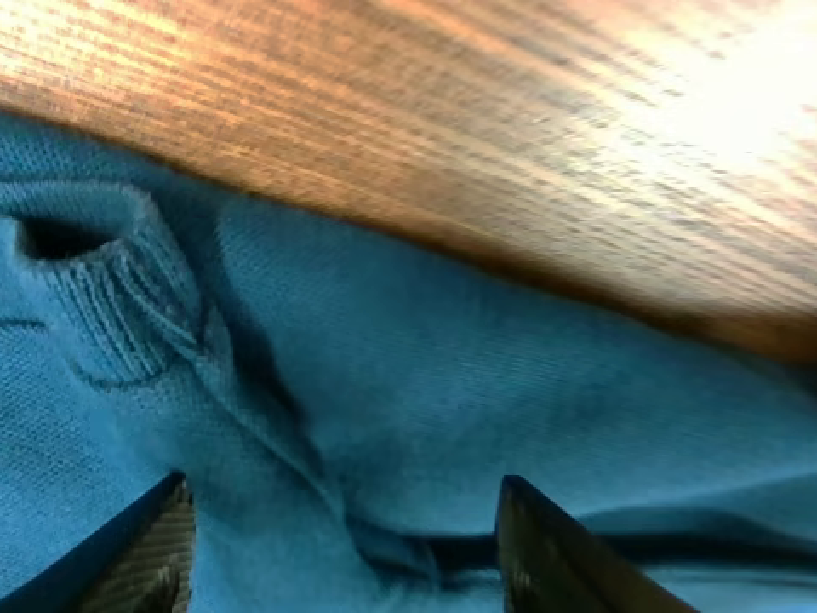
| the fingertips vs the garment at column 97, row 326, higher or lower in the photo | lower |
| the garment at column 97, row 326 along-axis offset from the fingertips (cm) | 1.4 |
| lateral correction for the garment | left |
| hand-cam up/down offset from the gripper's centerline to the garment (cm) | up 2.7 |
